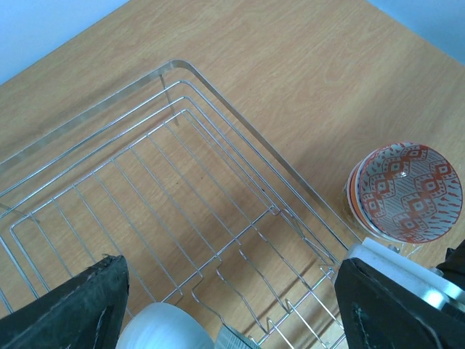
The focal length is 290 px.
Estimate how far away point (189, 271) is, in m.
0.373
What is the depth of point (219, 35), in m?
0.504
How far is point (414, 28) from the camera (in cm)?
57.3
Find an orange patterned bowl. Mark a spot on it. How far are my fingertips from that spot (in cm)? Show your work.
Where the fingertips would meet: at (232, 273), depth ≈ 9.5 cm
Orange patterned bowl: at (409, 188), depth ≈ 36.7 cm
Ahead = object depth − fingertip depth = 36.7 − 9.5 = 27.2 cm
Right of the fingertips ≈ 23.3 cm
Down from the fingertips ≈ -1.3 cm
Distance = √(ahead² + right² + down²) = √(27.2² + 23.3² + (-1.3)²) = 35.8 cm
